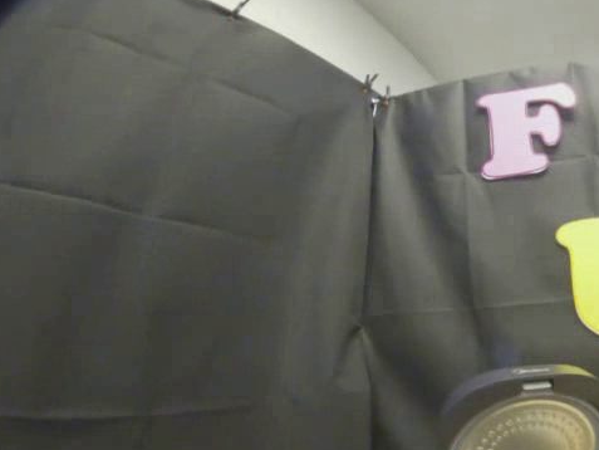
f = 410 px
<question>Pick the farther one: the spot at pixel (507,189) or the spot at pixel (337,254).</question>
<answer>The spot at pixel (337,254)</answer>
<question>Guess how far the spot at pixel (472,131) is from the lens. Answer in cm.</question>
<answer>Roughly 116 centimeters</answer>
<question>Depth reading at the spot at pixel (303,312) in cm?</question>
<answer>Roughly 102 centimeters</answer>
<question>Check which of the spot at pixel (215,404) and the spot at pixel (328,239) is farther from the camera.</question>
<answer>The spot at pixel (328,239)</answer>
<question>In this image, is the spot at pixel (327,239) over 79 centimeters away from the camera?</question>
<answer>Yes</answer>
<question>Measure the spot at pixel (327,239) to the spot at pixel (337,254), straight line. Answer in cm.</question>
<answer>Roughly 6 centimeters</answer>
